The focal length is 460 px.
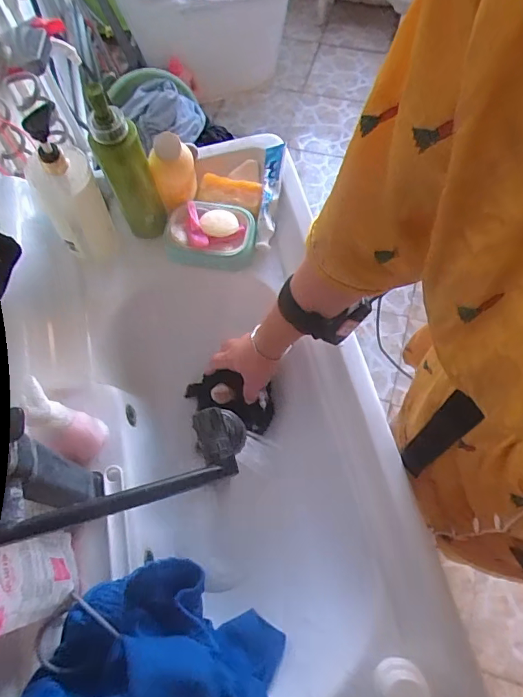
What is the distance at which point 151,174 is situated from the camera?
25.48 inches

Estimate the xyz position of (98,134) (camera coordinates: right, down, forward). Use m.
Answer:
(-0.200, -0.263, 0.563)

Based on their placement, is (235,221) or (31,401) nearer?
(31,401)

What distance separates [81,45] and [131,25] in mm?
223

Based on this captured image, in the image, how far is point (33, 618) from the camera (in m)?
0.423

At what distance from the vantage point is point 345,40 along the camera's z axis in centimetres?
221.1

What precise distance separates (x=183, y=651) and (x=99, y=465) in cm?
25.5

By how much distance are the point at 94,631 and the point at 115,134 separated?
1.842 feet

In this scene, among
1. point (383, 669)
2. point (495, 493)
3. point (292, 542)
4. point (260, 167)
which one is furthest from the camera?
point (260, 167)

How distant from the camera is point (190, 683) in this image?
1.360ft

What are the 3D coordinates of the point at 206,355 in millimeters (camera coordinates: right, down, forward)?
(-93, 11, 778)

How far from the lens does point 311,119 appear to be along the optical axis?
198.2cm

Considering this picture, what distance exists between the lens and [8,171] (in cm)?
79.2

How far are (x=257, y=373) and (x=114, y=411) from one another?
0.717ft

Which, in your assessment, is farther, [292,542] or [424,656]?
[292,542]

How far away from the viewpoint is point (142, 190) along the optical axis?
0.668 meters

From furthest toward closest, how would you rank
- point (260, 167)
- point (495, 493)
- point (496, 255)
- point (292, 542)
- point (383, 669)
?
point (260, 167)
point (292, 542)
point (383, 669)
point (495, 493)
point (496, 255)

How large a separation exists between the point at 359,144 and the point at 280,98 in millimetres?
1968

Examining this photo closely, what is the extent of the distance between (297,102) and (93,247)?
1658 mm

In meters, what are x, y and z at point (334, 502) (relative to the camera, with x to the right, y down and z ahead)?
(0.111, 0.234, 0.695)

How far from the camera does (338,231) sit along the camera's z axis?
15.53 inches

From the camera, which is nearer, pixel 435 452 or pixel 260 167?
pixel 435 452

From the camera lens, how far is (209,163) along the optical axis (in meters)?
0.764
